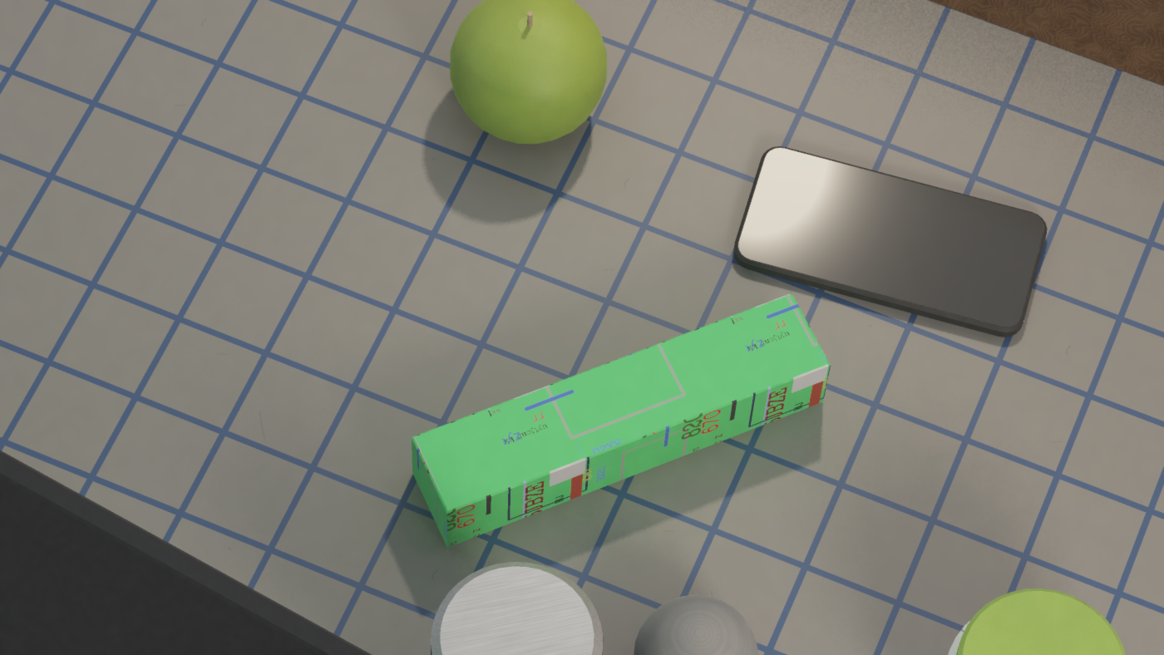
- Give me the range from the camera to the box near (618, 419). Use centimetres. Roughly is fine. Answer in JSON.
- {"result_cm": 159}
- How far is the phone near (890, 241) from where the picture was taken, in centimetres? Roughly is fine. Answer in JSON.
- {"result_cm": 168}
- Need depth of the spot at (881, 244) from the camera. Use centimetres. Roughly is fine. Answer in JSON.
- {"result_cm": 168}
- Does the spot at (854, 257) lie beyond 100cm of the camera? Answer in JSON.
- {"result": true}
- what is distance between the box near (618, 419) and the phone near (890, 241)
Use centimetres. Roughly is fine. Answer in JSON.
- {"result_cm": 18}
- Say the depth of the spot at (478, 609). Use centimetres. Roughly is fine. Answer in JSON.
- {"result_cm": 147}
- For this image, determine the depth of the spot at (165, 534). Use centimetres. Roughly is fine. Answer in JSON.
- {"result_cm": 160}
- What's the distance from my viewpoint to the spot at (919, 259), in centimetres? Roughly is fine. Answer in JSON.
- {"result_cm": 167}
